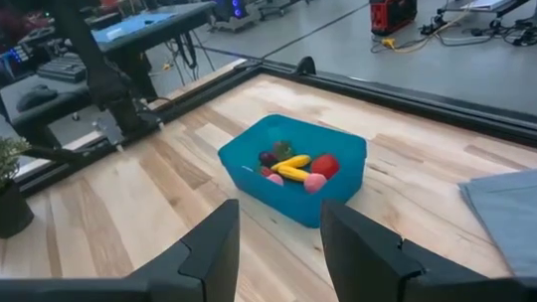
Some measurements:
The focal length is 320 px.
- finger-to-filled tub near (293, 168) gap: 38.0 centimeters
